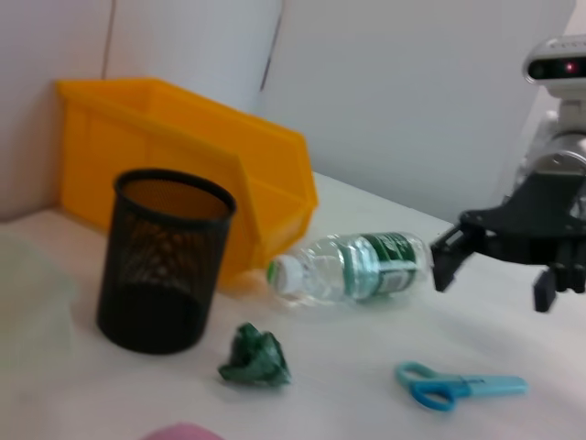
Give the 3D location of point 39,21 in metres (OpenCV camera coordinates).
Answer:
(-0.192, -0.156, 0.437)

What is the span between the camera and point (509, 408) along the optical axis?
0.441 metres

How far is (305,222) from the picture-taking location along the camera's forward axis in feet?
1.817

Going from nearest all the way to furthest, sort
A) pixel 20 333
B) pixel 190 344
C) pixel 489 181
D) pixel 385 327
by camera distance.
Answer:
pixel 20 333
pixel 190 344
pixel 385 327
pixel 489 181

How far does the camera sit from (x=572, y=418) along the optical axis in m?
0.452

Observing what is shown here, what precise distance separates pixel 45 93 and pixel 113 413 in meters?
0.282

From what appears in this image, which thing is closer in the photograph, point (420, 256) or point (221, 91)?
point (420, 256)

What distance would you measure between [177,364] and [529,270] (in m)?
0.534

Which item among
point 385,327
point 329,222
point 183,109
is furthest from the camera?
point 329,222

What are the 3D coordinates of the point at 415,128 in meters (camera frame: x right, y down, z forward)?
(0.194, -0.142, 0.848)

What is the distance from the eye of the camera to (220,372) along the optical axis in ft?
1.220

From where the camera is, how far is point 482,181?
0.843 meters

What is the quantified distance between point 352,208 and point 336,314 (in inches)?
11.70

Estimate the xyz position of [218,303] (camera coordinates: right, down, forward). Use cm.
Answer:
(-5.7, 6.7, 46.0)

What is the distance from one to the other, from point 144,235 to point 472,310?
37.6 cm

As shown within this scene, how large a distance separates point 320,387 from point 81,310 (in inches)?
7.11

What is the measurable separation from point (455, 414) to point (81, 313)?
281 millimetres

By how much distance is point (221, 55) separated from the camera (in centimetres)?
72.6

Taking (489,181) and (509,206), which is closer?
(509,206)

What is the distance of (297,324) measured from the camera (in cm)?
46.5

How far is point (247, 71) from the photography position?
0.819 metres

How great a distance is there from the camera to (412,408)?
0.405m

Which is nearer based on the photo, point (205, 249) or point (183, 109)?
point (205, 249)
